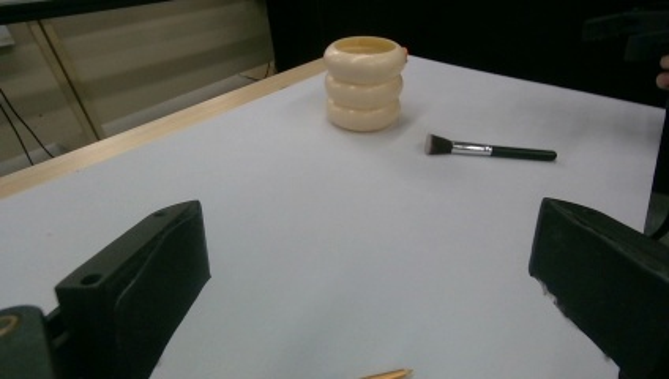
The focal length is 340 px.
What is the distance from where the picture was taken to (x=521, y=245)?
0.961ft

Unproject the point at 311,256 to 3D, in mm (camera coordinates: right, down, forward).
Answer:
(-19, 55, 286)

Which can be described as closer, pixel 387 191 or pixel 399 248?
pixel 399 248

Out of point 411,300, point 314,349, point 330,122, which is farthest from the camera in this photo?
point 330,122

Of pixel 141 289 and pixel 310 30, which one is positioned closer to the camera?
pixel 141 289

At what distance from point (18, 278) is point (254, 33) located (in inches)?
70.57

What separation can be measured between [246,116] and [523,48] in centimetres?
75.0

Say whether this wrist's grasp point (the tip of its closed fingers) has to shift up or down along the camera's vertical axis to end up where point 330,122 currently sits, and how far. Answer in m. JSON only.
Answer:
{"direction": "up", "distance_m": 0.102}

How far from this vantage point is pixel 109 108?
1411 mm

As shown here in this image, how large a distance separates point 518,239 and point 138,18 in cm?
160.8

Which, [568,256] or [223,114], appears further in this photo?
[223,114]

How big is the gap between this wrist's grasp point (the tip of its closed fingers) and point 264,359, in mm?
155

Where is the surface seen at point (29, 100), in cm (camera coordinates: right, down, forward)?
(-107.1, -31.5, 119.1)

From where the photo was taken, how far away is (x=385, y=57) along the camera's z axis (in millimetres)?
396

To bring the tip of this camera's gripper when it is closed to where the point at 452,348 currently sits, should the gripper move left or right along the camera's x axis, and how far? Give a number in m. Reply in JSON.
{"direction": "right", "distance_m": 0.067}

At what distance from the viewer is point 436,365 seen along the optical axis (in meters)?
0.21

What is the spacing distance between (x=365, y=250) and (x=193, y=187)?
0.20 metres

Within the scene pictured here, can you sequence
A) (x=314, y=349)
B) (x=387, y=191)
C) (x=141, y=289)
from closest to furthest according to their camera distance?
1. (x=141, y=289)
2. (x=314, y=349)
3. (x=387, y=191)

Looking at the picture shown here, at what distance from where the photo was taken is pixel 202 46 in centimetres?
161.0

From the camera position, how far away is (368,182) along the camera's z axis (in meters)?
0.37

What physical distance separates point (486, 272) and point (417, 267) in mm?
55

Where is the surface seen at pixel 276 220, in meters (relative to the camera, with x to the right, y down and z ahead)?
(-0.054, 0.028, 0.321)

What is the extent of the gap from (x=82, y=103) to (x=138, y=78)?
0.768 ft

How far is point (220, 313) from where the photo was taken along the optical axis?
0.24 meters

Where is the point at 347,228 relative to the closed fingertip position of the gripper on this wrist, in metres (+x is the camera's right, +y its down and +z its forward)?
(0.002, 0.027, 0.199)

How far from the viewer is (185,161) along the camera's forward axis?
400mm

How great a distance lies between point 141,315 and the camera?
6.5 centimetres
